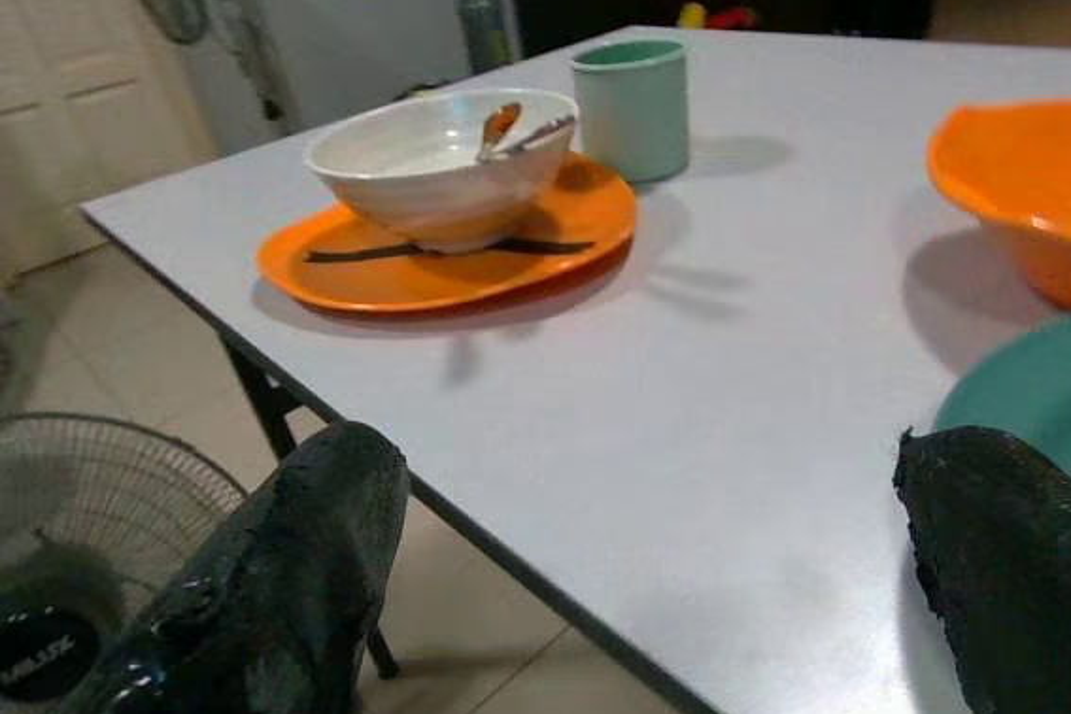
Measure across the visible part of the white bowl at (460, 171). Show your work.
True size: about 12.2 cm
Edges: (325, 181), (558, 164)
Size in the image = sqrt((558 - 325)^2 + (181 - 164)^2) = 234 px
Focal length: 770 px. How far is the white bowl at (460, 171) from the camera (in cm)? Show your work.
Distance = focal length * true size / size in the image = 770 * 12.2 / 234 = 40.1 cm
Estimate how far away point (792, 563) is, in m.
0.241
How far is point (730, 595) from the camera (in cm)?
23.5
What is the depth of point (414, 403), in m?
0.343
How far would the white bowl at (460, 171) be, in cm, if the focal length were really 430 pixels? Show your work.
Distance = focal length * true size / size in the image = 430 * 12.2 / 234 = 22.4 cm
